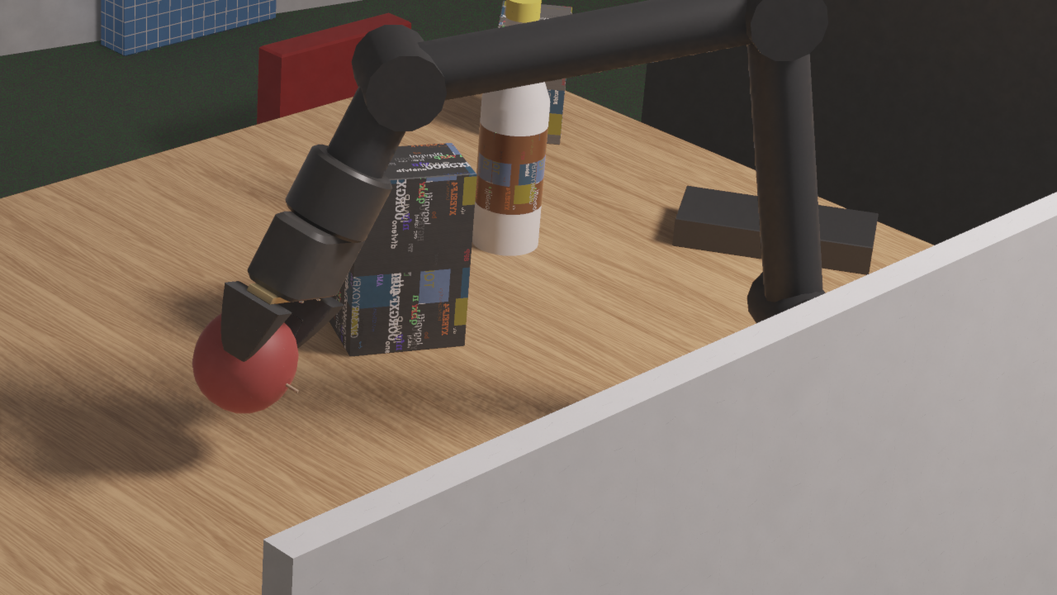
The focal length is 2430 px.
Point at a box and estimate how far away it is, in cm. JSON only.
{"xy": [413, 259], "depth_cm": 194.6}
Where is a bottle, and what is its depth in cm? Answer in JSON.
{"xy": [511, 159], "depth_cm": 212.1}
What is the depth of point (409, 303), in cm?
196.3
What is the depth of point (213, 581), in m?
1.66
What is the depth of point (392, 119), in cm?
171.2
